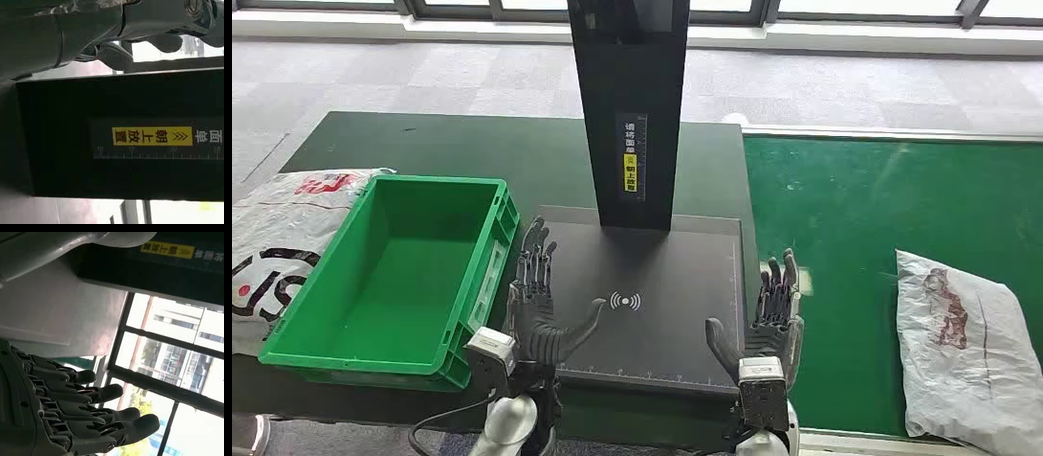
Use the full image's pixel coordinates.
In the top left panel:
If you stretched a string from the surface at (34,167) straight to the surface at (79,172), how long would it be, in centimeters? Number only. 6.1
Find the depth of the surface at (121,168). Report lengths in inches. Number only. 15.7
